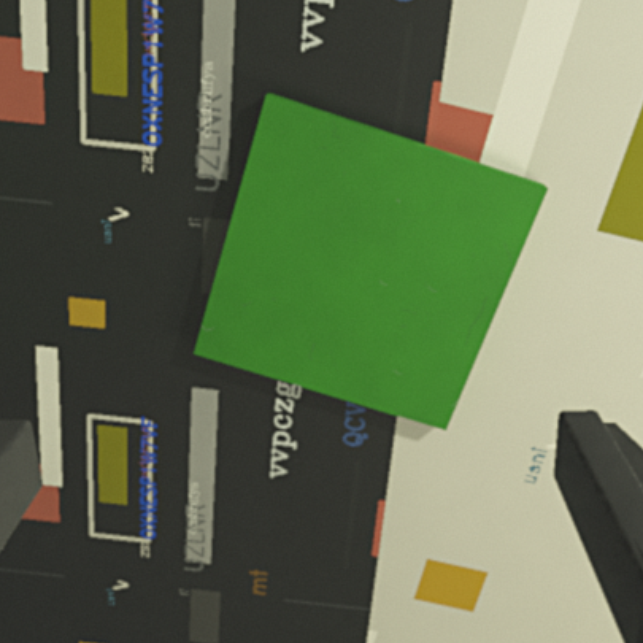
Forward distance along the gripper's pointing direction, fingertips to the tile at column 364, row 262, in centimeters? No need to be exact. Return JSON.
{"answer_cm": 14}
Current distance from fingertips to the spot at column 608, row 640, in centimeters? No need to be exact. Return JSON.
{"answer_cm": 27}
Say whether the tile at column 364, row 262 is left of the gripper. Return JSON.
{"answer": false}
